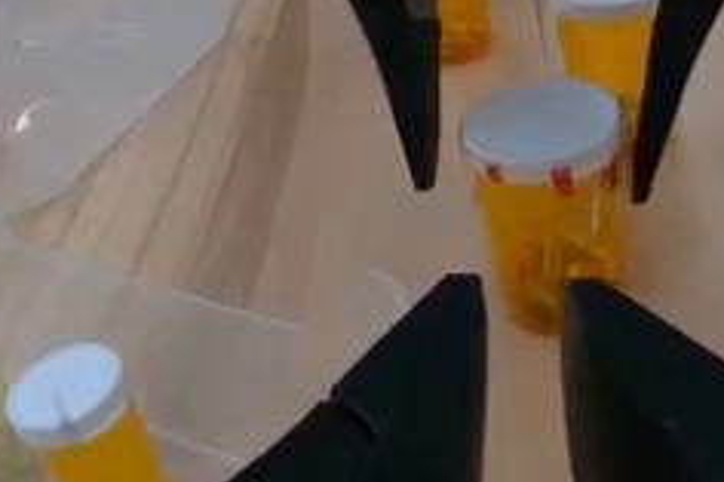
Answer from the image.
A grasp on the white cap seen at x=69, y=394 requires a jaw opening of about 2.7 cm.
The white cap seen at x=69, y=394 is at a depth of 22.1 cm.
